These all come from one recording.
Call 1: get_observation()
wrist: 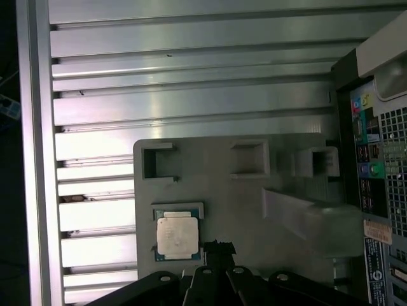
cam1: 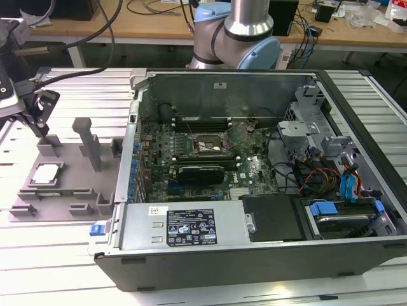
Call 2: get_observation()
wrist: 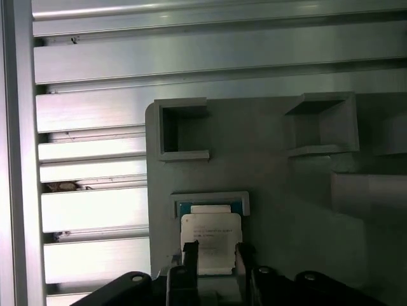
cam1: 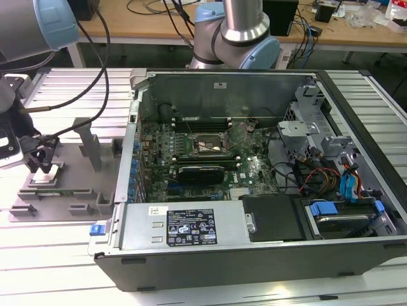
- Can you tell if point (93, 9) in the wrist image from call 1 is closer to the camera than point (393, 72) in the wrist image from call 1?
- No
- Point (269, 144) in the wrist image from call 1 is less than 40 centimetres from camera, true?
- Yes
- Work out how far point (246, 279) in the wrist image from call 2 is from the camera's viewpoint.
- Estimated at 11.7 centimetres.
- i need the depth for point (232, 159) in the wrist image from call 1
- I'd estimate 28.0 centimetres.
